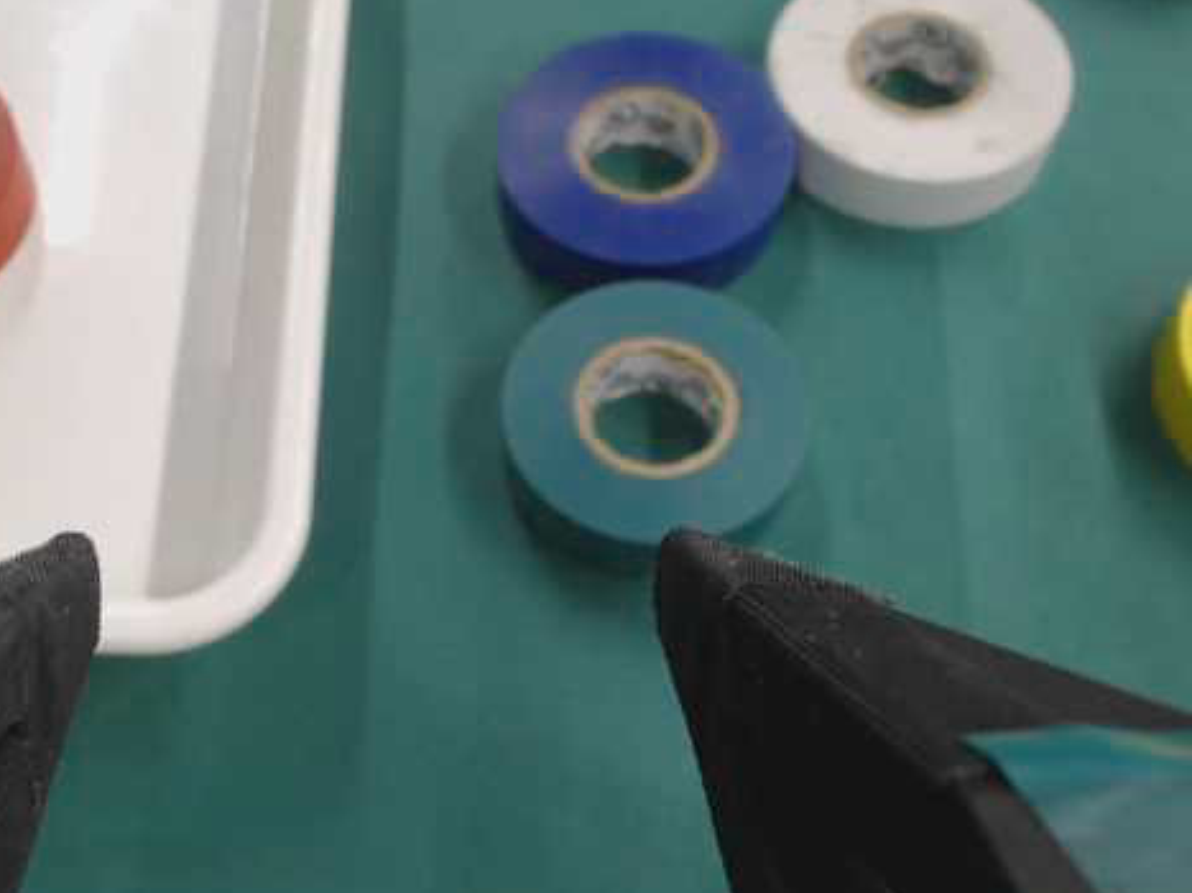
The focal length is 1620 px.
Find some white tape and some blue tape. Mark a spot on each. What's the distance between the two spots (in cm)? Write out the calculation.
White tape: pixel (922, 80), depth ≈ 44.1 cm
Blue tape: pixel (583, 233), depth ≈ 40.2 cm
Offset across the image ≈ 10.9 cm
Depth offset = 44.1 − 40.2 = 3.9 cm
Straight-line distance = √(offset across the image² + depth offset²) = √(10.9² + 3.9²) = 11.6 cm
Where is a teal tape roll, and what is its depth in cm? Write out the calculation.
Location: (626, 340)
Opposite edges: (510, 463), (795, 365)
Apparent size = √((795 − 510)² + (463 − 365)²) = 301 px
Real size ≈ 7.2 cm
Depth = focal length × real size / apparent size = 1620 × 7.2 / 301 = 38.8 cm
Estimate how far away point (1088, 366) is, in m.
0.40
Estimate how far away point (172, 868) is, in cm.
34.9
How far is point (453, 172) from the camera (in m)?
0.44
